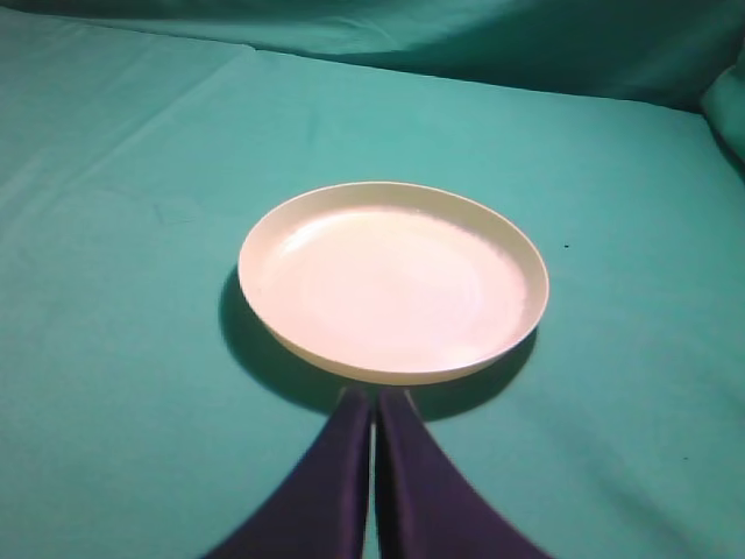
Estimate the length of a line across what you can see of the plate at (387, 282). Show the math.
Physical size ≈ 17.8 cm
Opposite edges: (239, 257), (544, 308)
Apparent size = √((544 − 239)² + (308 − 257)²) = 309 px
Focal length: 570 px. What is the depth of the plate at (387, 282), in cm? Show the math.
Distance from the camera = focal length × physical size ÷ apparent size = 570 × 17.8 ÷ 309 = 32.8 cm
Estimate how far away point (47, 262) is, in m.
0.354
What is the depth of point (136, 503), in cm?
23.3
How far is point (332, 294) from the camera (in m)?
0.347
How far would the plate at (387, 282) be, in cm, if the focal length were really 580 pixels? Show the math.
Distance from the camera = focal length × physical size ÷ apparent size = 580 × 17.8 ÷ 309 = 33.4 cm
